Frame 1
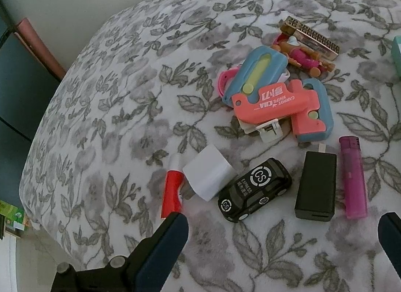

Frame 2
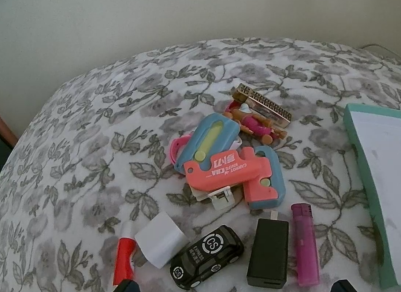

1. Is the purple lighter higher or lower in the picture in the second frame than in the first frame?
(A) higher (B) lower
B
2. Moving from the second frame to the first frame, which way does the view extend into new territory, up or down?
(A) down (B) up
A
